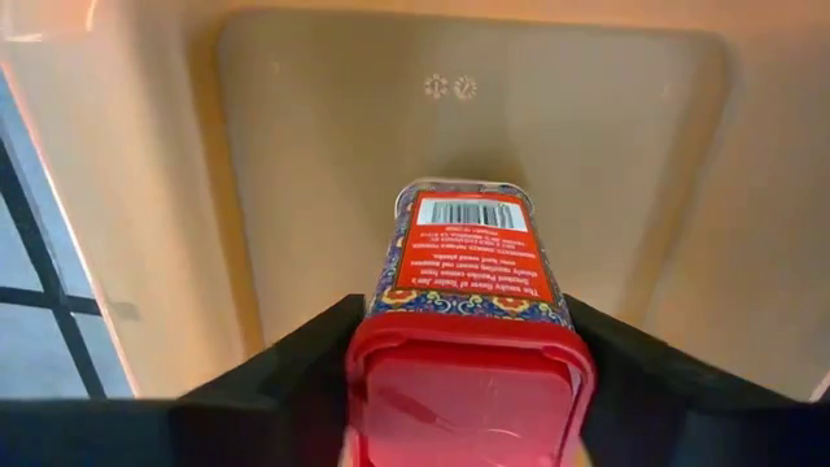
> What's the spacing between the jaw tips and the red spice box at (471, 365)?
34 millimeters
